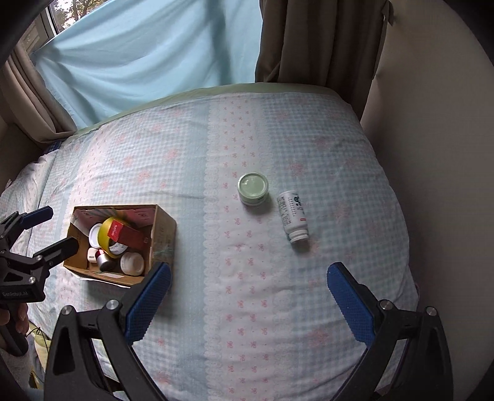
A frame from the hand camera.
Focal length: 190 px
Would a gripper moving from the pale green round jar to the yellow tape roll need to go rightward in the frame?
no
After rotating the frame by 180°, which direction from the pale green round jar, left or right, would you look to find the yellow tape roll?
right
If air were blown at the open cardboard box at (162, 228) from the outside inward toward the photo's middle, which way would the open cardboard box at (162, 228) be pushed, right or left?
right
